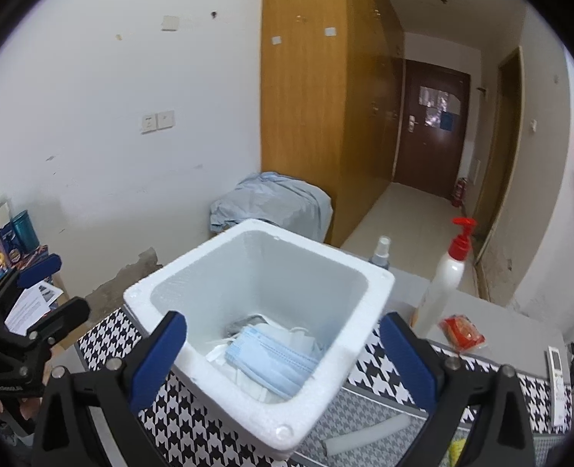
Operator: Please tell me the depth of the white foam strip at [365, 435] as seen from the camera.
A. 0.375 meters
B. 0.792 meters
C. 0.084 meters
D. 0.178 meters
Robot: D. 0.178 meters
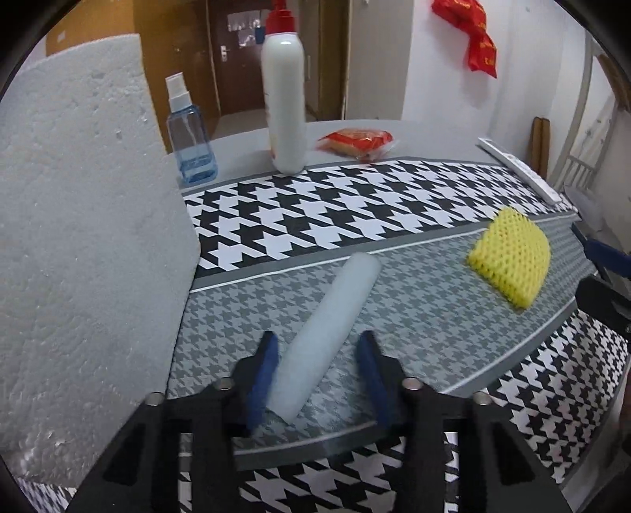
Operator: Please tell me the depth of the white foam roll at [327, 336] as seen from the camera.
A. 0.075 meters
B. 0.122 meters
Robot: B. 0.122 meters
